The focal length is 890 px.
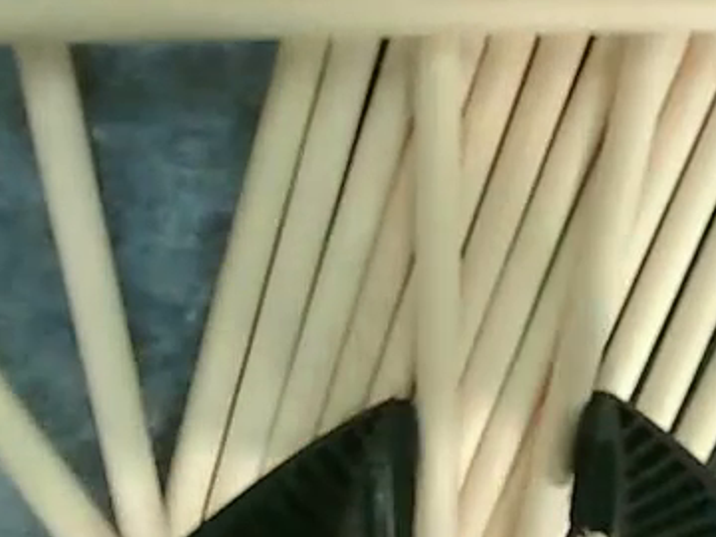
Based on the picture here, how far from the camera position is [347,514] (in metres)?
0.102

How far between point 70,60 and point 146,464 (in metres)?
0.053

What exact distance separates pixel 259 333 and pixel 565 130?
0.048 m

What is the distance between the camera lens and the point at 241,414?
123 mm

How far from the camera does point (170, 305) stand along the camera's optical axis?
0.398ft

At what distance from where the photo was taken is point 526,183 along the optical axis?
115 millimetres

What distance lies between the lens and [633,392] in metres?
0.126

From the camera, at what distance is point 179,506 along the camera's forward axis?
0.417 feet

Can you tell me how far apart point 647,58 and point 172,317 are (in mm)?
70

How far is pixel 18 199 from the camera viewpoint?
0.388ft

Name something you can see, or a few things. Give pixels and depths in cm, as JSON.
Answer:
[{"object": "pale round wooden chopsticks", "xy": [657, 187], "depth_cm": 11.5}]

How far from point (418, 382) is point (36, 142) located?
56 mm

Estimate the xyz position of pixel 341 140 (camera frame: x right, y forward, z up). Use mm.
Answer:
(-2, 114, 16)

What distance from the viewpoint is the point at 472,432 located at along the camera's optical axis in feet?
0.407

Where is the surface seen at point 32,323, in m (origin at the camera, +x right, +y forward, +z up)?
(-0.041, 0.122, -0.007)
